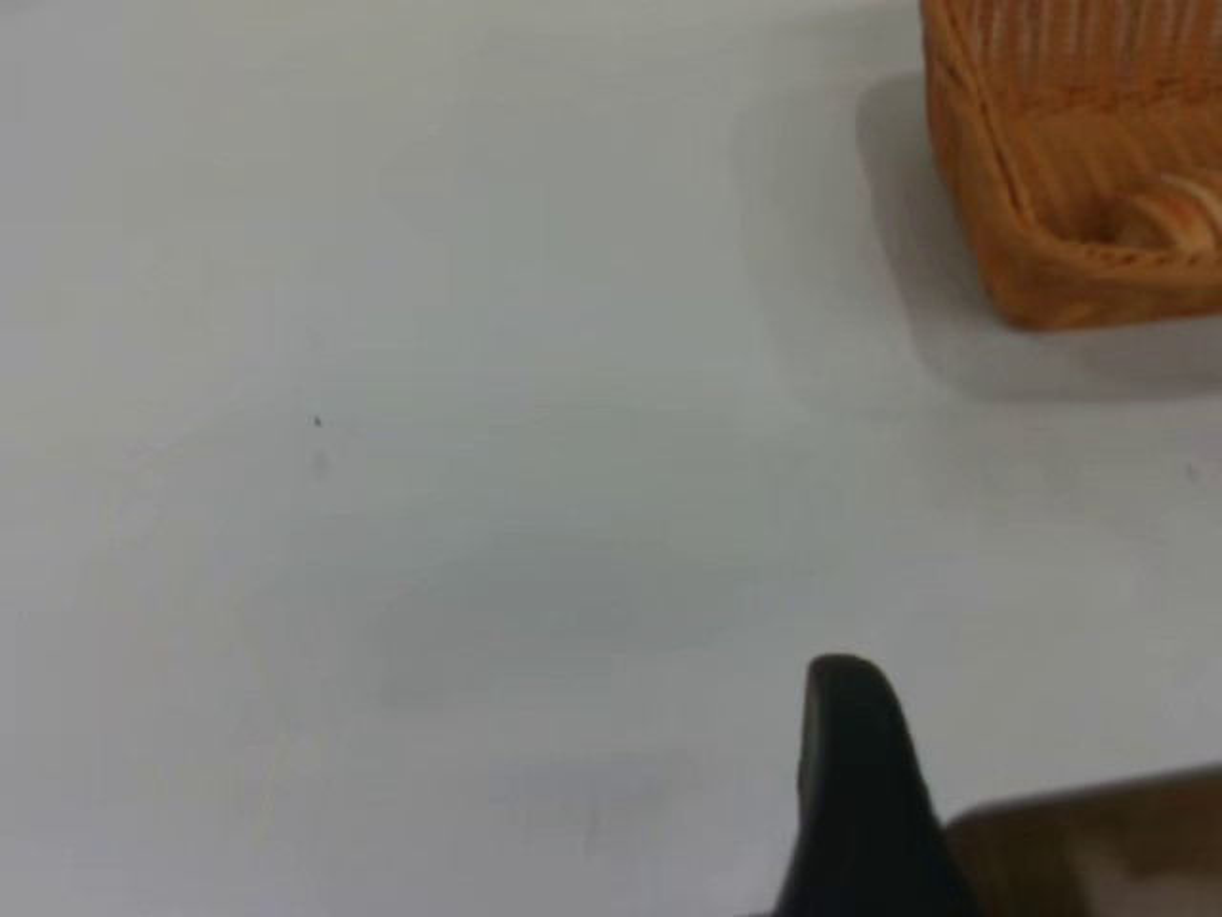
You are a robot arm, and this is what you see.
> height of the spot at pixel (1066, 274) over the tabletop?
8.1 cm
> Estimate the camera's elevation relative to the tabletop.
43.6 cm
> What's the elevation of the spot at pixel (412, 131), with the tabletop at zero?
0.0 cm
